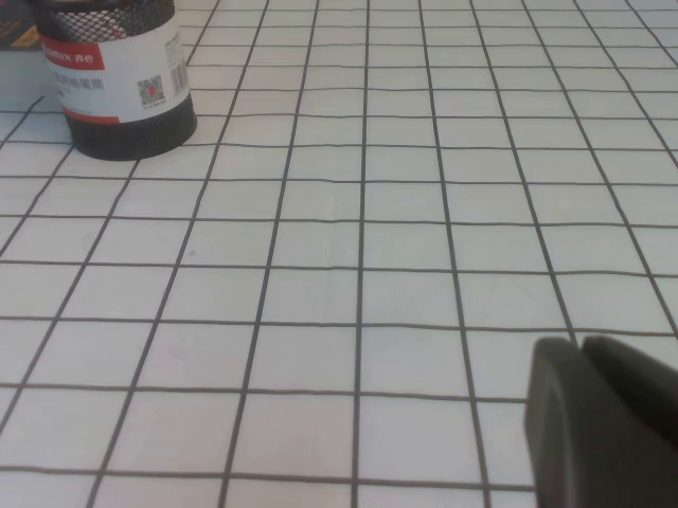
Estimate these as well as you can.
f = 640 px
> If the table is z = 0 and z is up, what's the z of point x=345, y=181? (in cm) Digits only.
0.0
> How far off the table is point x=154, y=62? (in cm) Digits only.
5.9
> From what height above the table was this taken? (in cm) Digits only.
22.4
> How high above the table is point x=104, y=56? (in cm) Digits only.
6.8
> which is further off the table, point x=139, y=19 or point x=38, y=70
point x=139, y=19
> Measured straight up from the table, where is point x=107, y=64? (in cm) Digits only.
6.3
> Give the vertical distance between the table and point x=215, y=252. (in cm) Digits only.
0.0
